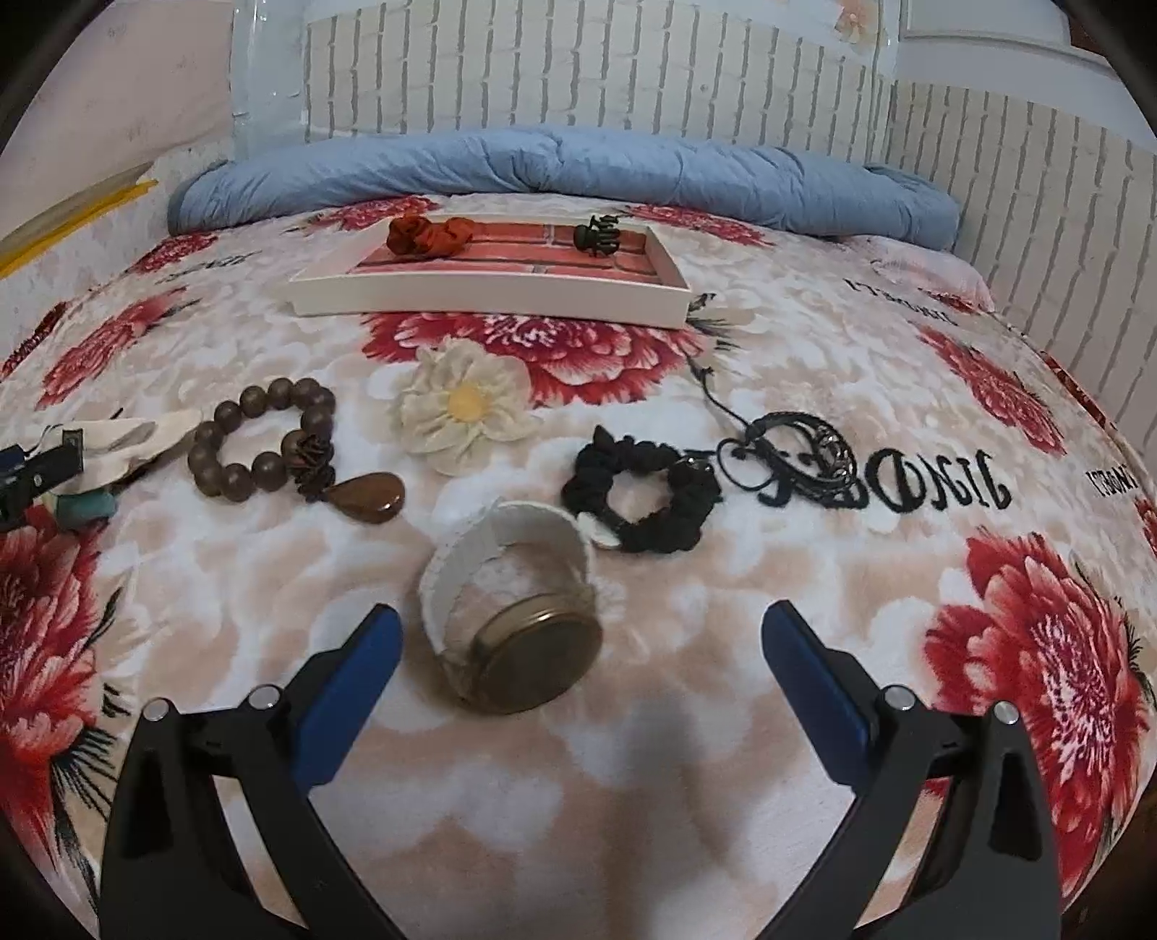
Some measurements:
the black scrunchie at column 669, row 530 breadth:
60 millimetres
camera-to-orange scrunchie at column 416, row 236 distance:
398 millimetres
far object the watch at column 540, row 644 vs the black scrunchie at column 669, row 530:
the black scrunchie
